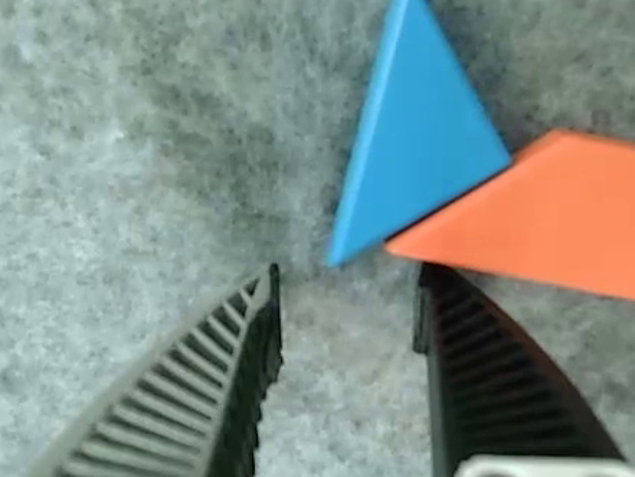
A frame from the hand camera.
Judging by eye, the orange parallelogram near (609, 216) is 4.1 inches from the camera.
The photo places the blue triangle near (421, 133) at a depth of 3.9 inches.
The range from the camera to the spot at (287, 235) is 4.6 inches.
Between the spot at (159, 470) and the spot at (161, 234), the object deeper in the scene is the spot at (161, 234).
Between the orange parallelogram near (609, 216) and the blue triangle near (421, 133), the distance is 1.3 inches.
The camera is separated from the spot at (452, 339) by 4.0 inches.
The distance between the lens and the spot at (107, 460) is 3.3 inches.
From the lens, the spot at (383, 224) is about 4.2 inches away.
